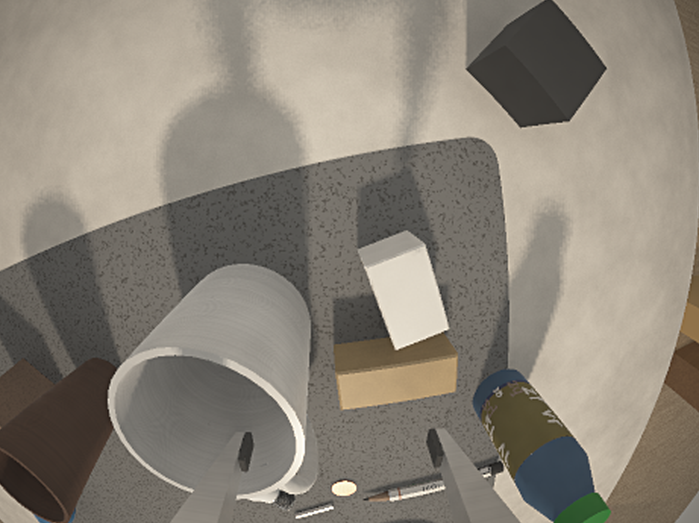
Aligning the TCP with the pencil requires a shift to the right.
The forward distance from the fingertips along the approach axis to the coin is 3.6 in.
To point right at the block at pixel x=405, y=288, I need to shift 1.3 in right and 1.4 in up.
